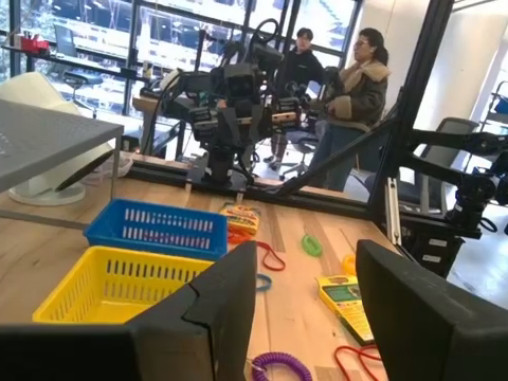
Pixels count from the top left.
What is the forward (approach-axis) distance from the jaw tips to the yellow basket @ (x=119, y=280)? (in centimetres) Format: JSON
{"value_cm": 19.7}
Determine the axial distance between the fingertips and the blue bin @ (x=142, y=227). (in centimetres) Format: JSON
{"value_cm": 32.5}
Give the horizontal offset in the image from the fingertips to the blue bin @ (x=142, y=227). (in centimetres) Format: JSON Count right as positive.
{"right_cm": -19.8}
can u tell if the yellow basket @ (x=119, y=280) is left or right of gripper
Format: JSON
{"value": "left"}
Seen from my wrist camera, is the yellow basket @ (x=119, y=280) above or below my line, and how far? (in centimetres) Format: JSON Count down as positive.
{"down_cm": 14.6}
